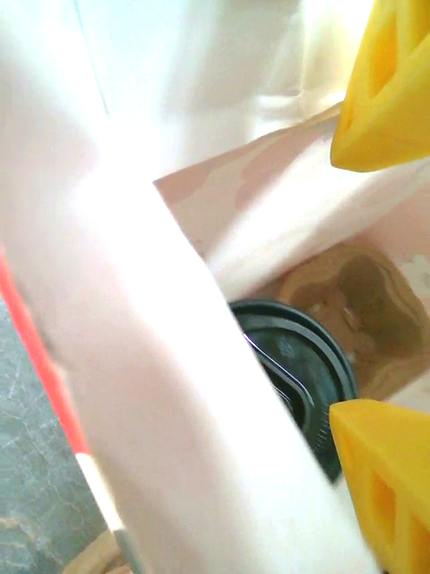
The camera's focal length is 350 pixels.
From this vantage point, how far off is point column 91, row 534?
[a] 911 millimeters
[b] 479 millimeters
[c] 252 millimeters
[c] 252 millimeters
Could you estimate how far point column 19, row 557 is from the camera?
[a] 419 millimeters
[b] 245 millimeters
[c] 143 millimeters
[b] 245 millimeters
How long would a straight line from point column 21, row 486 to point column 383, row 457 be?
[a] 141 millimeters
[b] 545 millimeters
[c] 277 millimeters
[c] 277 millimeters
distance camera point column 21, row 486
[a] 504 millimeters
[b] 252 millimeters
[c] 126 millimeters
[b] 252 millimeters
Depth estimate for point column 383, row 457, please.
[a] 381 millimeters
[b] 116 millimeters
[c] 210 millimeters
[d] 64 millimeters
[d] 64 millimeters
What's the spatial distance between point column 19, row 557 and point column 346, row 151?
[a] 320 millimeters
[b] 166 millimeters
[a] 320 millimeters
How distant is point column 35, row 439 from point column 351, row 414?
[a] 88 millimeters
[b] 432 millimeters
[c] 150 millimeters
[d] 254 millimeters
[d] 254 millimeters
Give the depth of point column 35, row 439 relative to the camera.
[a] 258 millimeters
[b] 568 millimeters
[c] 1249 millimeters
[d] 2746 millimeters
[a] 258 millimeters
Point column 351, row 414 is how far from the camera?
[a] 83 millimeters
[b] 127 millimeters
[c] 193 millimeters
[a] 83 millimeters
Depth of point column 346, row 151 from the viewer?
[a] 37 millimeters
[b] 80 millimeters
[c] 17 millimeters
[b] 80 millimeters
